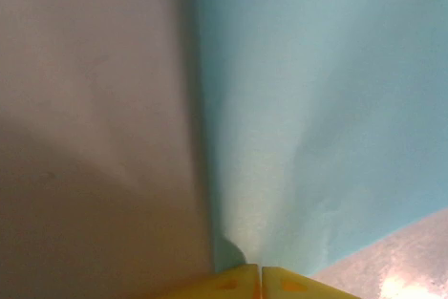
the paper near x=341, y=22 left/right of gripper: right
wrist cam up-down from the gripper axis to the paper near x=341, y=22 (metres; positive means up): +0.06
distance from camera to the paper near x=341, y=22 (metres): 0.09
